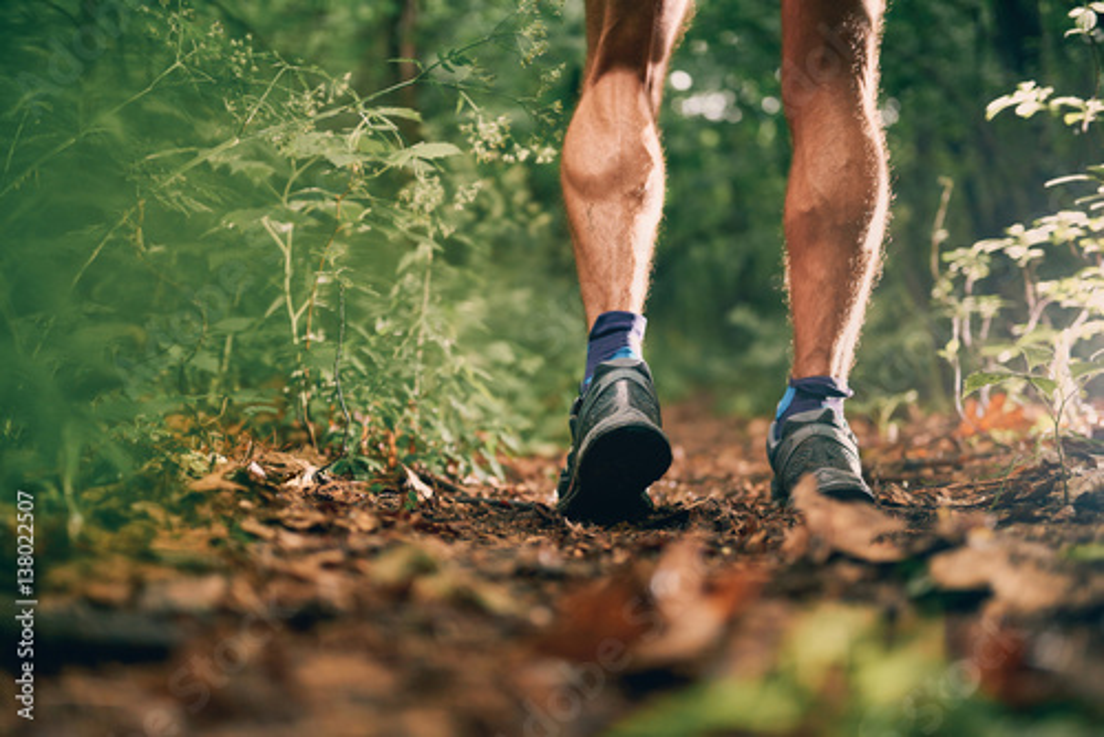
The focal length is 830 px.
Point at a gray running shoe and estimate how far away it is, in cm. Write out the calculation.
Pixel: (614, 446)
Edge pixels: (599, 521), (632, 358)
Size in the image = √((632 − 599)² + (521 − 358)²) = 166 px
Actual size ≈ 16.2 cm
Depth = focal length × actual size / size in the image = 830 × 16.2 / 166 = 81.0 cm
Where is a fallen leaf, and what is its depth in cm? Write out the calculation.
Pixel: (842, 528)
Edge pixels: (791, 499), (906, 552)
Size in the image = √((906 − 791)² + (552 − 499)²) = 127 px
Actual size ≈ 8.6 cm
Depth = focal length × actual size / size in the image = 830 × 8.6 / 127 = 56.2 cm
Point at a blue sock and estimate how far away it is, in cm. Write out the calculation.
Pixel: (614, 338)
Edge pixels: (584, 389), (637, 314)
Size in the image = √((637 − 584)² + (389 − 314)²) = 92 px
Actual size ≈ 9.8 cm
Depth = focal length × actual size / size in the image = 830 × 9.8 / 92 = 88.4 cm
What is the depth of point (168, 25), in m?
0.921
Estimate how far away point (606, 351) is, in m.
0.875
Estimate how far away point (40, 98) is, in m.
0.842
